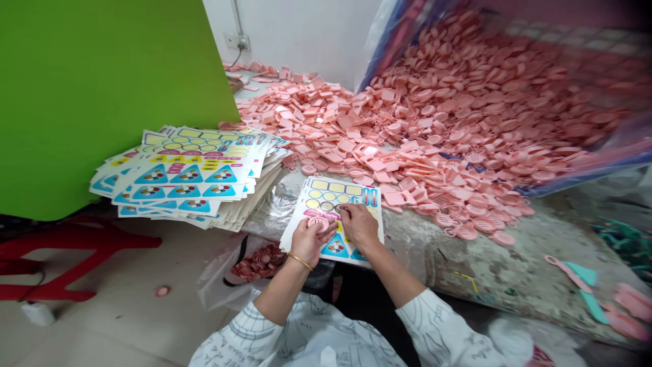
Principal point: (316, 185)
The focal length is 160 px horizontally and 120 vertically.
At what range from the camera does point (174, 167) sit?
343 millimetres

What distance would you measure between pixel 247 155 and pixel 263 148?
0.195 feet

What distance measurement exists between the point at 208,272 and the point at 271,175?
1.442 ft

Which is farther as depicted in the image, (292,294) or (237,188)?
(237,188)

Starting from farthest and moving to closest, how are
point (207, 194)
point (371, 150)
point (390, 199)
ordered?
point (371, 150), point (390, 199), point (207, 194)

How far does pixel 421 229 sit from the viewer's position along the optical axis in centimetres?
43.3

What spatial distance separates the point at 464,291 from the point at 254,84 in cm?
141.1

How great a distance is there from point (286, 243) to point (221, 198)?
18.6 cm

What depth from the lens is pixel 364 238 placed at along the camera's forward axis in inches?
12.59

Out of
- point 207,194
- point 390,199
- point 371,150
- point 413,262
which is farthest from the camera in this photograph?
point 371,150

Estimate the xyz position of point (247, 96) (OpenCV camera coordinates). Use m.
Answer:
(-0.349, -0.594, 0.819)

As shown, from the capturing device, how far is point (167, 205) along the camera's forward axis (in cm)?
31.0

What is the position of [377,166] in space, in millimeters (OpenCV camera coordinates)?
(197, -80, 523)

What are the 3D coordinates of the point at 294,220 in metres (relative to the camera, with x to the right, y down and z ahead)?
(-0.054, 0.112, 0.390)

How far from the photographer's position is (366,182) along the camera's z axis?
51.6cm

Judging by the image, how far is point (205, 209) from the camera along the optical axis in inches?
12.12

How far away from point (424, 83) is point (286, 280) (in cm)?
93.8

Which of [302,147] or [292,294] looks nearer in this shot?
[292,294]

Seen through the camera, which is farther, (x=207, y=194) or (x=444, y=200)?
(x=444, y=200)

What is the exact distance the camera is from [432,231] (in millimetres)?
434

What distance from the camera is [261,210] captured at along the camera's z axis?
1.339 feet

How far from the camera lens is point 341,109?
2.250 feet

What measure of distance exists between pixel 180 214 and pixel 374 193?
0.463 meters
